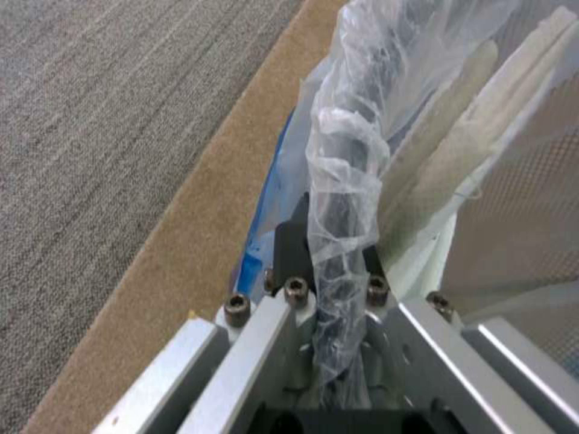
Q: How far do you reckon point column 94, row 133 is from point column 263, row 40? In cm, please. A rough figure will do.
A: 34 cm
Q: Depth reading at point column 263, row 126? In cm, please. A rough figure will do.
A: 51 cm or so.
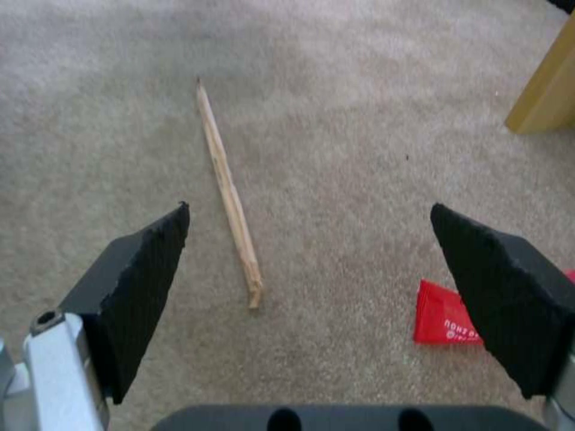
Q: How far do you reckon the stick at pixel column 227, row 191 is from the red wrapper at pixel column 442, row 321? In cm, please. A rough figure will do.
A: 22 cm
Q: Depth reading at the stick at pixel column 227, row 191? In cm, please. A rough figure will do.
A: 30 cm or so.
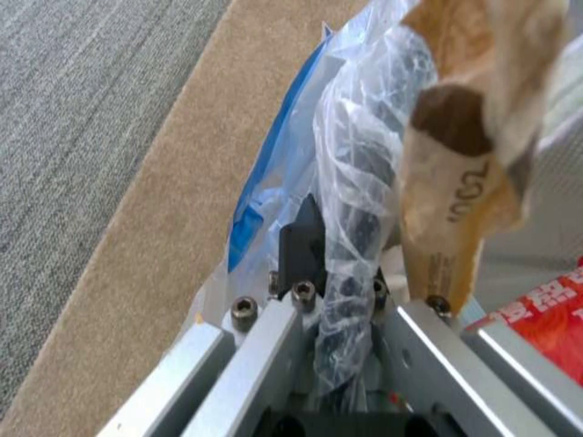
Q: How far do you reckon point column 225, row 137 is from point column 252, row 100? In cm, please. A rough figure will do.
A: 8 cm
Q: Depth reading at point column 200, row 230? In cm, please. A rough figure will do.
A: 43 cm or so.
